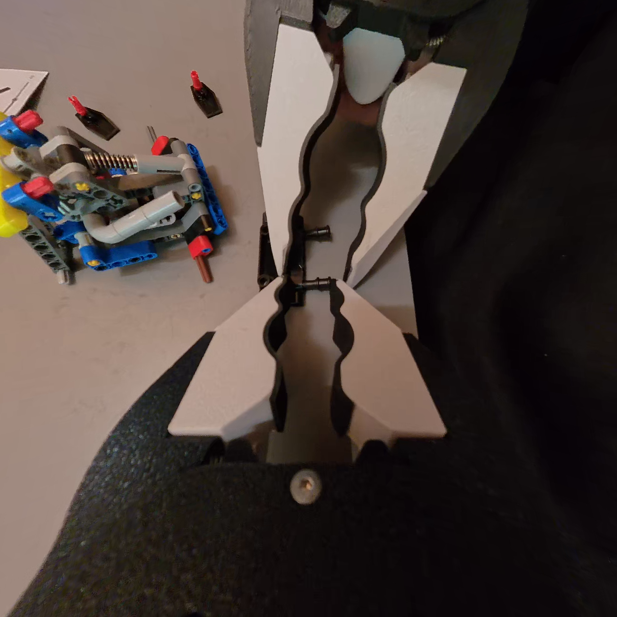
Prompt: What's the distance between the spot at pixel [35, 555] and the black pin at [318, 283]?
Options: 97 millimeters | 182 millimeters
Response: 182 millimeters

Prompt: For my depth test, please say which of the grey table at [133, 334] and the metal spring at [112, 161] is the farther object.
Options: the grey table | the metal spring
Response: the grey table

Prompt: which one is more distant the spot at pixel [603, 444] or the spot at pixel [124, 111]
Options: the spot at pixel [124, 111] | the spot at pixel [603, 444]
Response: the spot at pixel [124, 111]

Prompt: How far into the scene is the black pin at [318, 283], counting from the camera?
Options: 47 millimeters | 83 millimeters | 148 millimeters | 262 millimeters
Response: 148 millimeters

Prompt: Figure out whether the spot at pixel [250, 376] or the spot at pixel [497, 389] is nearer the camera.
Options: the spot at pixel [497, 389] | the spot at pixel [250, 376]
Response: the spot at pixel [250, 376]

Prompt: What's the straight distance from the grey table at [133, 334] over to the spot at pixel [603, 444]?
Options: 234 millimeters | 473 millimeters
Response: 234 millimeters

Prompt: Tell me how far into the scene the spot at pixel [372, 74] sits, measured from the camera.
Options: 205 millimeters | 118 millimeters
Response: 118 millimeters

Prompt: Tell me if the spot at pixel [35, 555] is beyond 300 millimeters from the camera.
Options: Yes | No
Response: No

